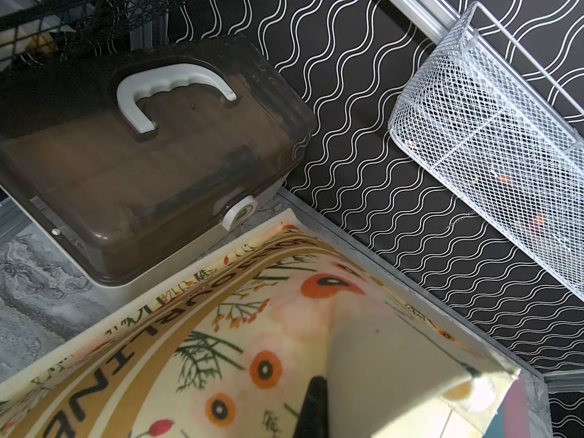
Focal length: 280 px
Physically, the brown-lidded box is about 0.331 m in length.
The photo places the brown-lidded box at a depth of 0.266 m.
